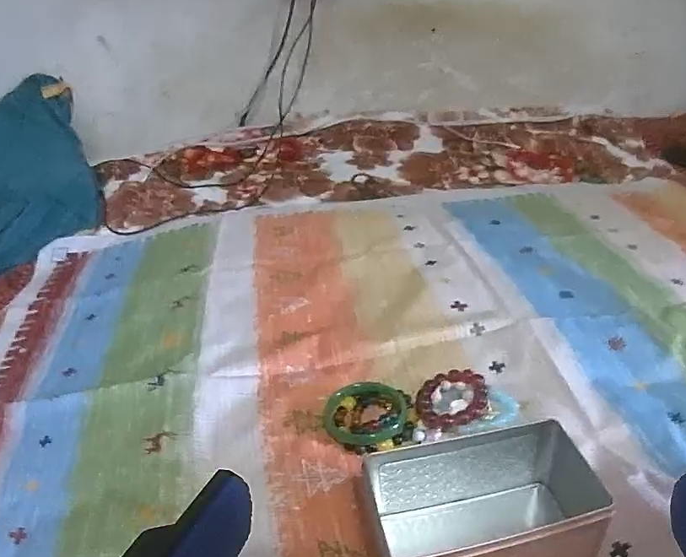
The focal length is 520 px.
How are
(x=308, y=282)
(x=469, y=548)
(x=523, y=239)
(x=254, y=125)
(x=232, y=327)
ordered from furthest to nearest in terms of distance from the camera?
(x=254, y=125) > (x=523, y=239) > (x=308, y=282) > (x=232, y=327) > (x=469, y=548)

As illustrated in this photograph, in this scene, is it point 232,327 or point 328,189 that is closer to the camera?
point 232,327

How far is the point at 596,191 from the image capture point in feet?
3.026

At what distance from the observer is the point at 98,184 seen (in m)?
1.024

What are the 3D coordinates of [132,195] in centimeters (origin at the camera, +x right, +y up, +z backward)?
(-43.1, 17.1, -98.2)

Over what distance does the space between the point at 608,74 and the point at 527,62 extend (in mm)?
230

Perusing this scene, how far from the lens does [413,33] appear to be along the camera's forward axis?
108.0 cm

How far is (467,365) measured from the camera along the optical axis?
0.499 meters

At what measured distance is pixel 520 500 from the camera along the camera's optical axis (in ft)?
1.121

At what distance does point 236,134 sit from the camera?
114.7cm

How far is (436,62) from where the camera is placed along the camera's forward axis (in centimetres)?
111.7

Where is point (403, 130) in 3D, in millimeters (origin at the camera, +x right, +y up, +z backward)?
(124, 327, -1108)

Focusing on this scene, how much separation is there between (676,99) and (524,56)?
47.7cm

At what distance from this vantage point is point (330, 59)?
109.8 cm

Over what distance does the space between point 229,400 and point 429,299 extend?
0.263m

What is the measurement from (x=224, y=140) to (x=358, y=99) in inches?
12.48

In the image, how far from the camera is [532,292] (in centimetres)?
60.8

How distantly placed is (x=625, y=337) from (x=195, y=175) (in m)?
0.865

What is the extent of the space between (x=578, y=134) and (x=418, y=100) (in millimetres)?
384

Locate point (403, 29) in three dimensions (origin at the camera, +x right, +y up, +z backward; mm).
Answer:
(111, 563, -1076)

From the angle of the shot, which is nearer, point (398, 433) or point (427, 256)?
point (398, 433)

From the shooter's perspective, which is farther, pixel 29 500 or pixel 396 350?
pixel 396 350

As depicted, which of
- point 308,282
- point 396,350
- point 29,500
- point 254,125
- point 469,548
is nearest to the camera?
point 469,548
